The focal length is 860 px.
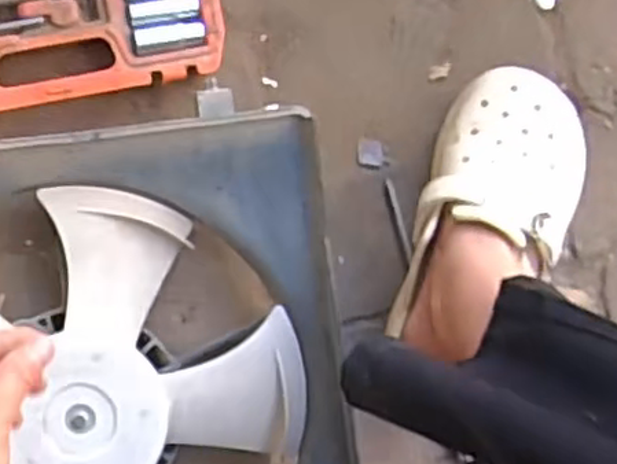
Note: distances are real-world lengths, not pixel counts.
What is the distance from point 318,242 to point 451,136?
137 mm

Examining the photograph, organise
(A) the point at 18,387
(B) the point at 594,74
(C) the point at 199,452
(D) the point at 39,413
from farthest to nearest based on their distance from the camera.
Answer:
(B) the point at 594,74 > (C) the point at 199,452 > (D) the point at 39,413 > (A) the point at 18,387

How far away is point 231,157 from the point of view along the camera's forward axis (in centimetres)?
59.4

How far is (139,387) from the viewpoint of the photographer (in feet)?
1.87

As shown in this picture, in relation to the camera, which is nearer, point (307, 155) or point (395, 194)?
point (307, 155)

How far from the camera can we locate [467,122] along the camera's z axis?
2.109 ft

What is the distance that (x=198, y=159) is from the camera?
1.944 feet

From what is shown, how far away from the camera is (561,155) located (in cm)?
63.6

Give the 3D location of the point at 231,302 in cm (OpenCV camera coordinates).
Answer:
(-5.8, 5.3, 64.5)

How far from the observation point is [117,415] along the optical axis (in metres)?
0.57

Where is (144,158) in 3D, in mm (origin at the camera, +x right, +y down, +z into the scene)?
(-113, -51, 589)

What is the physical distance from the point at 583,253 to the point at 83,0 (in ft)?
1.43

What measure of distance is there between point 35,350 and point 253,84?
0.30 metres

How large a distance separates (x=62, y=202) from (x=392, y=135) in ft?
0.86

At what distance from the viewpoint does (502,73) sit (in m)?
0.65

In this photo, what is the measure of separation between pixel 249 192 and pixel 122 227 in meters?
0.09

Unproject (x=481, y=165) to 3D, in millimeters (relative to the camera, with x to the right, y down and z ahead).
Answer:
(120, -47, 624)

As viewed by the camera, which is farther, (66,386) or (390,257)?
(390,257)

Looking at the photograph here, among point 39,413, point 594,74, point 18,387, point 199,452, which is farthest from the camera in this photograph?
point 594,74

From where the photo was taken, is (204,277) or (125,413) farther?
(204,277)

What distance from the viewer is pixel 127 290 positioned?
590mm

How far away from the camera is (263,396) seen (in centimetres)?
60.3

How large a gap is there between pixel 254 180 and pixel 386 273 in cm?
14.4
